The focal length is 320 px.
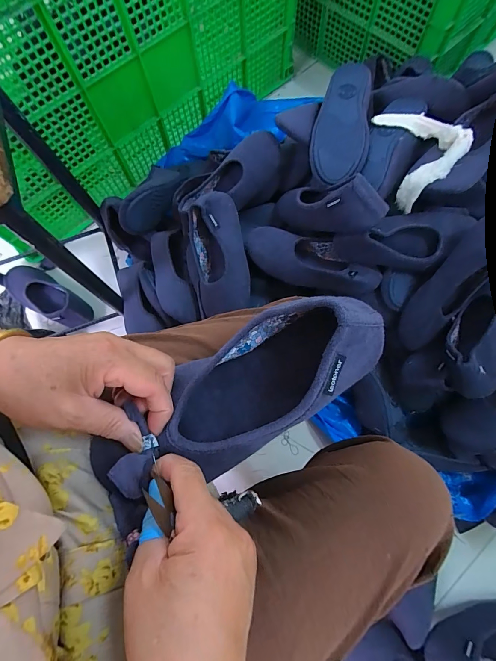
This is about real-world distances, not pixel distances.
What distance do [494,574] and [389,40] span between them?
1.325 m

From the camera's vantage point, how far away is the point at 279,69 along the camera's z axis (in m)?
1.009

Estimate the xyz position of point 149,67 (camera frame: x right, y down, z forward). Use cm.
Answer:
(-22.9, -61.2, 74.6)

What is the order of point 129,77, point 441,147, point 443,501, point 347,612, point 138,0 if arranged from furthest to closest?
1. point 129,77
2. point 138,0
3. point 441,147
4. point 443,501
5. point 347,612

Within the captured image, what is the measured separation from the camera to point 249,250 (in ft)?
1.979

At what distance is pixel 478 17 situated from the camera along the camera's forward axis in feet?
2.808

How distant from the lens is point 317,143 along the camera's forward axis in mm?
579

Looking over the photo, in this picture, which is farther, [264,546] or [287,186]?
[287,186]

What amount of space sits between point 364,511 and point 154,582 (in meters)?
0.175

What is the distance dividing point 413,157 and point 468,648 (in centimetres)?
85.1

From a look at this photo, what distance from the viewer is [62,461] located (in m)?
0.248

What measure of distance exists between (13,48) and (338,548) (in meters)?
0.879

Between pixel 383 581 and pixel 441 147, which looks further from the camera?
pixel 441 147

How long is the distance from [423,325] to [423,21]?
790 mm

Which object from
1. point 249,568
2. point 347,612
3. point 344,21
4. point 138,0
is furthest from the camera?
point 344,21

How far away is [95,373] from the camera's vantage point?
0.211 meters

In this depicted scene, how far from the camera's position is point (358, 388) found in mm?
739

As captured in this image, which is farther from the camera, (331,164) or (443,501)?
(331,164)

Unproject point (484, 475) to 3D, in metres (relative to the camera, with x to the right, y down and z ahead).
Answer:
(0.515, 0.316, 0.698)

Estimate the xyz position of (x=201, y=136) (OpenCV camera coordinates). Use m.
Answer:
(-0.134, -0.562, 0.927)

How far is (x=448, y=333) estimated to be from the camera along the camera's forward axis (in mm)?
573

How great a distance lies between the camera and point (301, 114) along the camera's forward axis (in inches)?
23.92

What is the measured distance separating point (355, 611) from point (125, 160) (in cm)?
105.0
